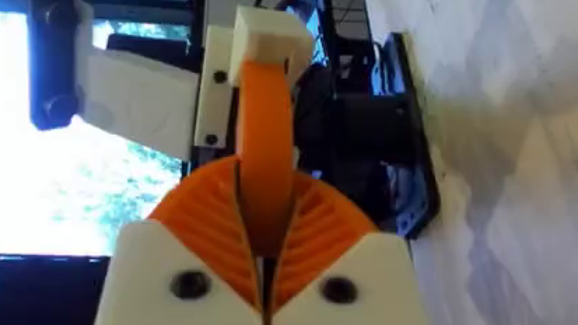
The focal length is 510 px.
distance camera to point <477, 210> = 371 millimeters
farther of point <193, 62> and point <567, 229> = point <193, 62>
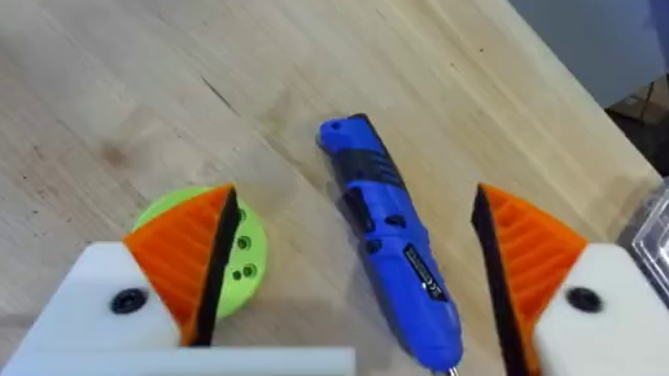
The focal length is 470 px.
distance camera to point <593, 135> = 514 millimeters
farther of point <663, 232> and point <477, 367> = point <663, 232>
